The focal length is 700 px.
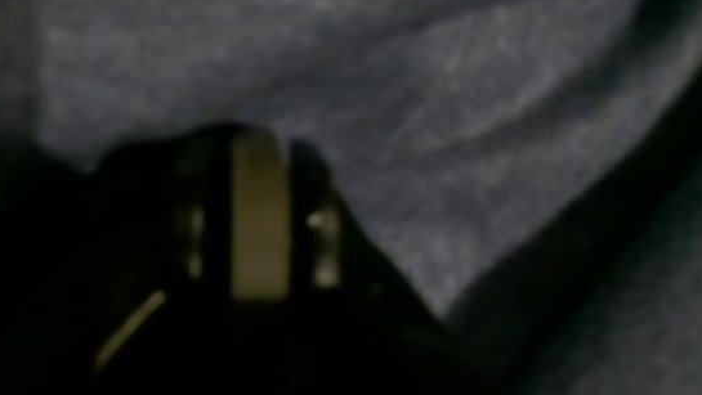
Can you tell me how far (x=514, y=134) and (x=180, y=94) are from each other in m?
0.06

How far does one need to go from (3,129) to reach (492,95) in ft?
0.27

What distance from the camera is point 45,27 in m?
0.10

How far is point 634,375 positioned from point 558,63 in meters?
0.06

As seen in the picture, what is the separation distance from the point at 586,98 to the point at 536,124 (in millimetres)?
11

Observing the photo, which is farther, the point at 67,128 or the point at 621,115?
the point at 621,115

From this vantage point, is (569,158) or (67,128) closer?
(67,128)

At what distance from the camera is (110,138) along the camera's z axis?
101mm

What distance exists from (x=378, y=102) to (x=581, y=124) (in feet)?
0.12

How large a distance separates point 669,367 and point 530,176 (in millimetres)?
41

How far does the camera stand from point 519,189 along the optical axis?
0.13 metres

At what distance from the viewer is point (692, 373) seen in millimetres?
131

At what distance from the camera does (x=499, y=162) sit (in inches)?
5.15

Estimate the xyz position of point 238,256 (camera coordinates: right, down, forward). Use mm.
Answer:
(-15, 8, 92)

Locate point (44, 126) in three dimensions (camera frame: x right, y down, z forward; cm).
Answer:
(-4.4, -1.0, 9.6)

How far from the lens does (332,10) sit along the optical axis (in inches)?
4.32

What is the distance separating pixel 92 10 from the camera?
9.7 centimetres

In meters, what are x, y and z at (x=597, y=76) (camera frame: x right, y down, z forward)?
(0.044, -0.022, 0.138)

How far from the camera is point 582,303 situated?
13.0cm

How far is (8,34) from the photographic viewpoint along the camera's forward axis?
93 mm
